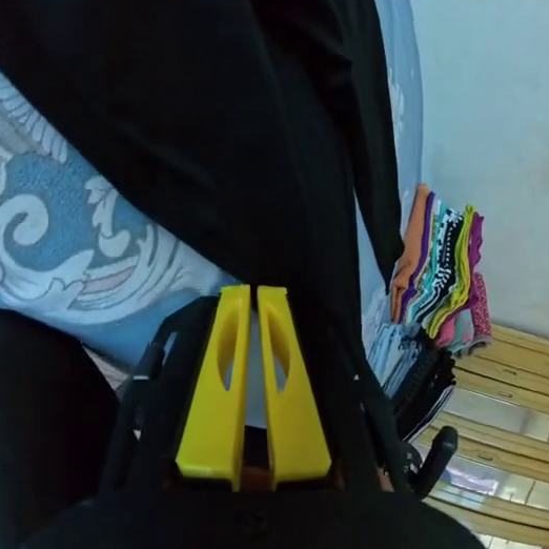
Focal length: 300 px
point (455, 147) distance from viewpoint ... 1343 mm.
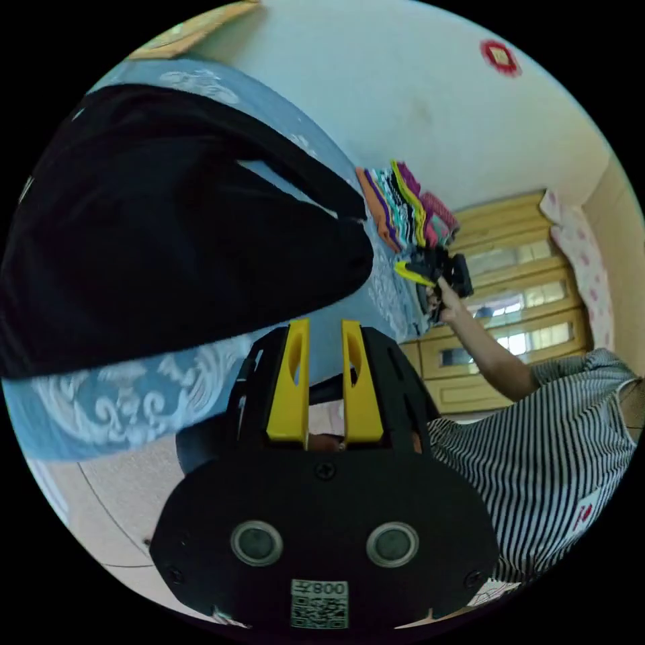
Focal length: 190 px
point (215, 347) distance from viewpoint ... 227 mm.
